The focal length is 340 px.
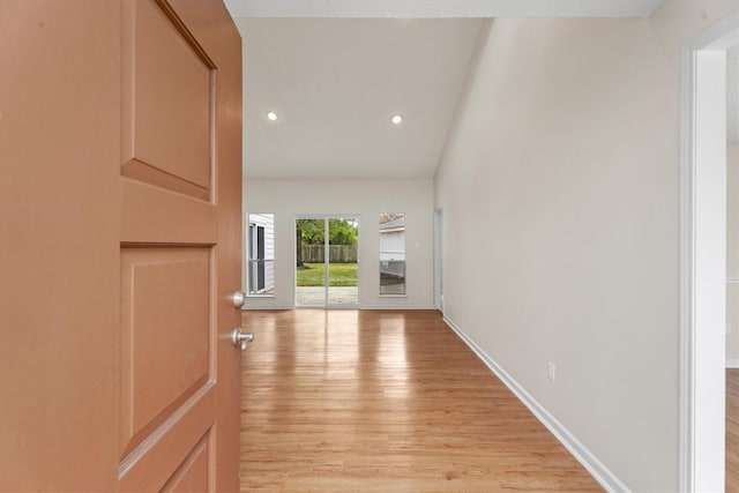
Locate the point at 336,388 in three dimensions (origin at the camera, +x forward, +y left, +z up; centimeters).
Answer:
(288, 28, -119)

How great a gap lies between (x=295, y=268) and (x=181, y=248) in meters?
6.17

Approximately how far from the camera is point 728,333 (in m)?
3.28

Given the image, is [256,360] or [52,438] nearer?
[52,438]

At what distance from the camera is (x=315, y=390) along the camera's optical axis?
2834mm

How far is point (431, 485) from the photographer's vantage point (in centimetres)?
173

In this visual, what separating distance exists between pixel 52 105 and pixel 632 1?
1.81m

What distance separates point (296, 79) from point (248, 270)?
3686 millimetres

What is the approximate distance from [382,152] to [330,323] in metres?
2.99

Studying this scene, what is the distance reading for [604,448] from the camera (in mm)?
1740

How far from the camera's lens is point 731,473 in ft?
5.88

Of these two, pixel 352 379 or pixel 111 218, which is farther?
pixel 352 379

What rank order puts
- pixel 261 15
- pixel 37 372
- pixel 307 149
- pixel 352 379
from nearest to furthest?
pixel 37 372 < pixel 261 15 < pixel 352 379 < pixel 307 149

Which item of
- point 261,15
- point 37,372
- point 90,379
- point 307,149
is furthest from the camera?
point 307,149

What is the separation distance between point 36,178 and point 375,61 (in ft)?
14.9

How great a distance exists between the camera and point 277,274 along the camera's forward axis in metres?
6.70

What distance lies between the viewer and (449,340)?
14.5 ft

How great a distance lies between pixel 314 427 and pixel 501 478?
1153 mm

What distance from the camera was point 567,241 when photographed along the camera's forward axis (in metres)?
2.07

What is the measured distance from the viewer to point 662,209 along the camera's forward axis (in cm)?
141

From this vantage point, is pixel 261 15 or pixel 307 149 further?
pixel 307 149

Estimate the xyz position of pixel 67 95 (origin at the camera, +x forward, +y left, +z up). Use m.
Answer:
(0.40, 0.35, 0.18)

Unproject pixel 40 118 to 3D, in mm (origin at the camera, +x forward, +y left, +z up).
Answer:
(363, 348, 136)
